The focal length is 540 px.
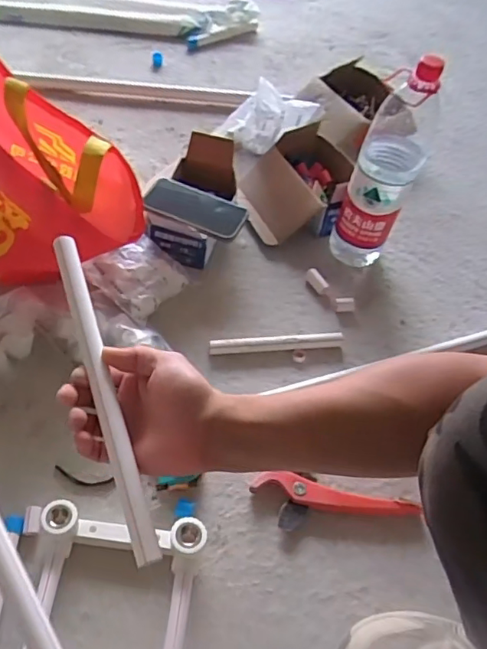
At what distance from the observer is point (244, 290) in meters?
0.886

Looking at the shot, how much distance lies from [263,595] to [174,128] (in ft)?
2.957

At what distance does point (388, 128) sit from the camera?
0.820 metres

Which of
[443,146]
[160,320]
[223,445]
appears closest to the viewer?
[223,445]

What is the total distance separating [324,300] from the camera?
88.3 cm

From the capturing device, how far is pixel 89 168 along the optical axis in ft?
2.344

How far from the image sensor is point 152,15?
1354mm

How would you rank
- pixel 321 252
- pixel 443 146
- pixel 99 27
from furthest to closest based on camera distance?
pixel 99 27, pixel 443 146, pixel 321 252

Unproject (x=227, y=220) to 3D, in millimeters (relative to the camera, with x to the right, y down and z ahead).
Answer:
(-28, -160, 858)

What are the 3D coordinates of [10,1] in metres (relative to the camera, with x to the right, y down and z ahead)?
(-0.566, -0.774, 1.317)

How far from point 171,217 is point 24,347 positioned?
0.972 feet

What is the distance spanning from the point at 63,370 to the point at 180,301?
7.98 inches

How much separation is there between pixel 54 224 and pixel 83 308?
279mm

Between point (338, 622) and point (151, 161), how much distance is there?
0.846 metres

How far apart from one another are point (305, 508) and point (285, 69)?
1035mm

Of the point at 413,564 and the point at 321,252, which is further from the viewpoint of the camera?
the point at 321,252

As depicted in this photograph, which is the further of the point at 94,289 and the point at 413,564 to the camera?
the point at 94,289

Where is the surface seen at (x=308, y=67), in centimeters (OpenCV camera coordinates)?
(14.0, -57.9, 130.3)

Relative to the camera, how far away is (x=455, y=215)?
1.051 m

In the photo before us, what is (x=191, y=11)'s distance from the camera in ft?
4.478

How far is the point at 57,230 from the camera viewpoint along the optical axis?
2.357ft

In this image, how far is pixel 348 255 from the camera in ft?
3.131

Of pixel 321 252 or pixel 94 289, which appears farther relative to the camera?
pixel 321 252
